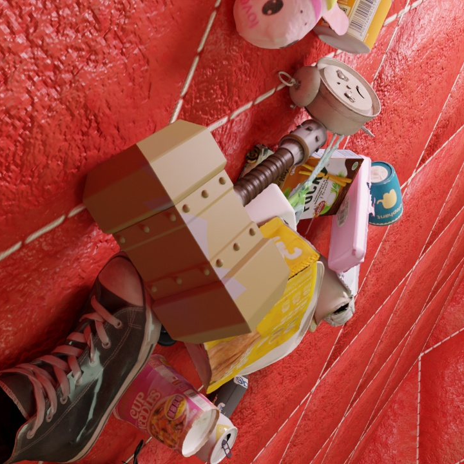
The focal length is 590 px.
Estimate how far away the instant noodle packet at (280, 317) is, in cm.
73.0
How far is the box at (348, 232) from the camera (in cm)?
96.5
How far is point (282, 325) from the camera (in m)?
0.816
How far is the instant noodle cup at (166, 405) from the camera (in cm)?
75.0
